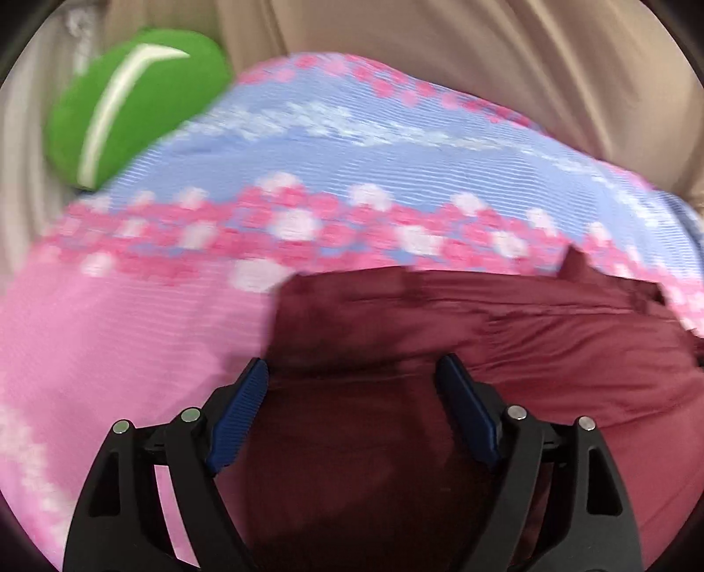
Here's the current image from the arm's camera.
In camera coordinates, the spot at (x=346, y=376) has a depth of 12.3 centimeters.
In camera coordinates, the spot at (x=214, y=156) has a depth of 27.8 centimeters.
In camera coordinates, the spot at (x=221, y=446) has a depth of 6.5 centimeters.
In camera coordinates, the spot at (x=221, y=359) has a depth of 14.2 centimeters.
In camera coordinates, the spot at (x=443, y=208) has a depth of 22.9 centimeters.
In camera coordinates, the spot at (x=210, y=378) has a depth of 13.4 centimeters.
